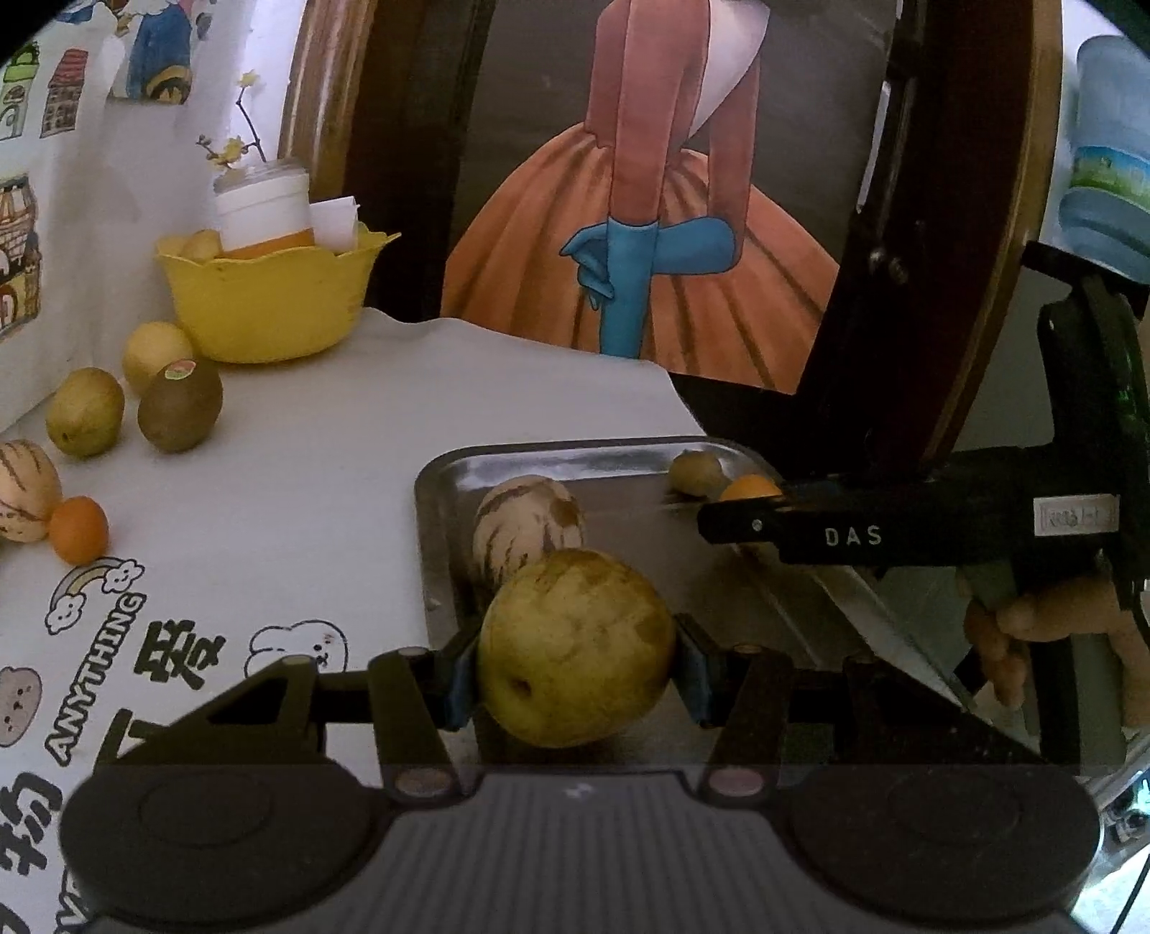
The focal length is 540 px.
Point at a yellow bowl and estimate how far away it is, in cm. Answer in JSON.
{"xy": [293, 303], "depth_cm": 32.9}
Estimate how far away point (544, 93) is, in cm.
55.9
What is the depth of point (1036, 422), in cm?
50.1
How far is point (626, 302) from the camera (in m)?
0.74
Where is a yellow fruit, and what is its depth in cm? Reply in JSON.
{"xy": [576, 636], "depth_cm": 11.5}
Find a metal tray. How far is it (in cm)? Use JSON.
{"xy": [740, 595], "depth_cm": 24.1}
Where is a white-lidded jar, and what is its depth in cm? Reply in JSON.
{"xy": [261, 202], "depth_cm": 29.9}
